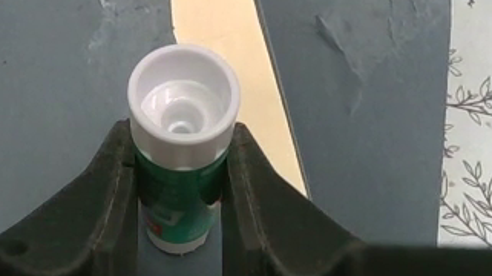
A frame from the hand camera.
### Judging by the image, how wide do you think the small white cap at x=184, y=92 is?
1.9 centimetres

